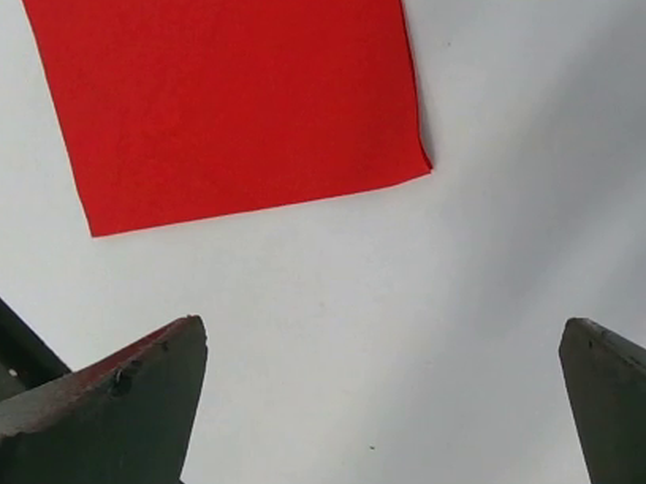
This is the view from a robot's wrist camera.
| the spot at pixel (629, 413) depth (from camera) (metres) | 0.10 |
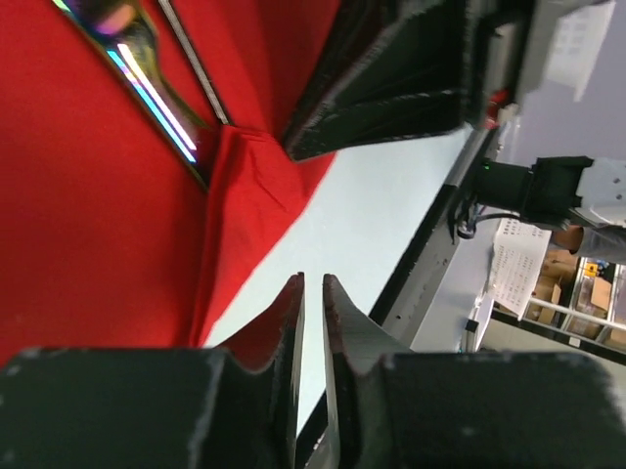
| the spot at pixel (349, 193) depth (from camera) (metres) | 0.26 |
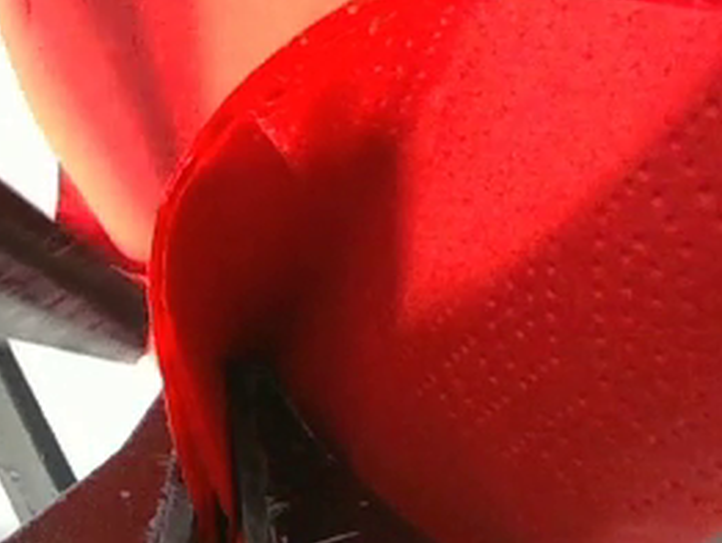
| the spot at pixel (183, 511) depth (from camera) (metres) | 0.09 |
